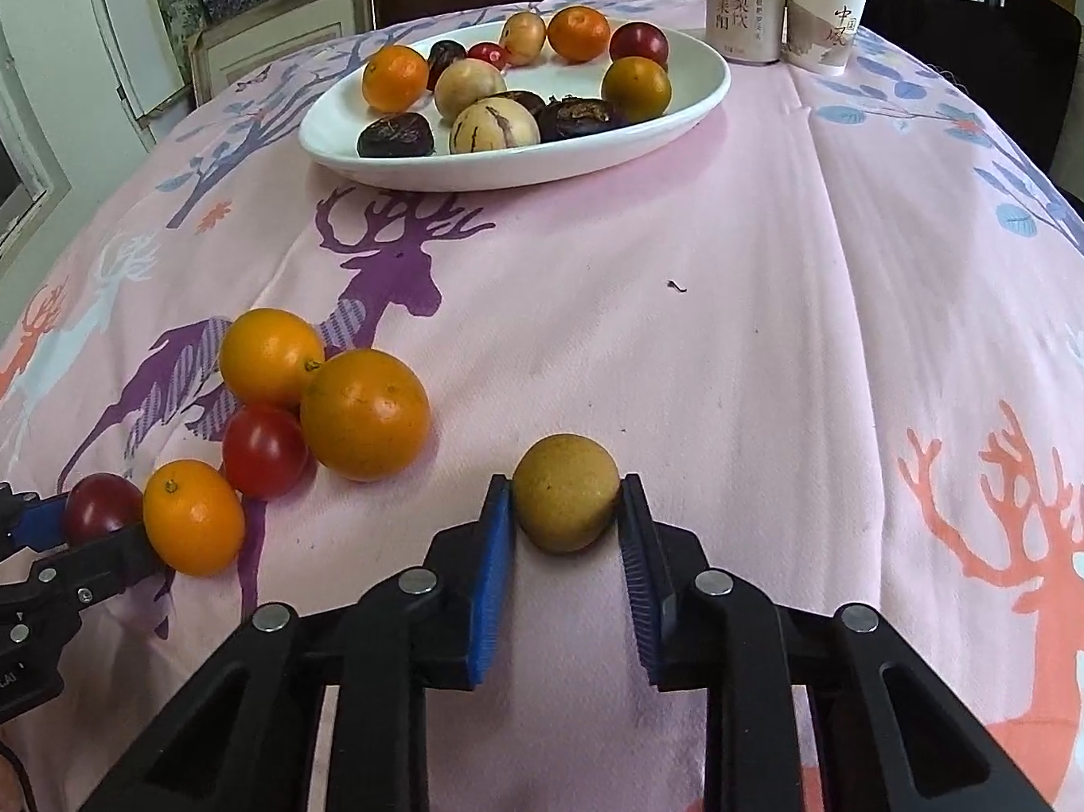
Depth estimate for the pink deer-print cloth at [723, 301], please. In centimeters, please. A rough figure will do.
approx. 17 centimeters
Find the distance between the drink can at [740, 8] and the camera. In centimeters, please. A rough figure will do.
approx. 28 centimeters
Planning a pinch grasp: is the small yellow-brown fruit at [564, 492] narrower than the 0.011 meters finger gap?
no
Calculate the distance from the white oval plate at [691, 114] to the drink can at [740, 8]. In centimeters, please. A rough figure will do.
approx. 20 centimeters
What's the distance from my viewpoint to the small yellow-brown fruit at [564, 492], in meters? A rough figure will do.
approx. 0.11 meters
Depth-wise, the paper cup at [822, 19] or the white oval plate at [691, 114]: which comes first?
the white oval plate
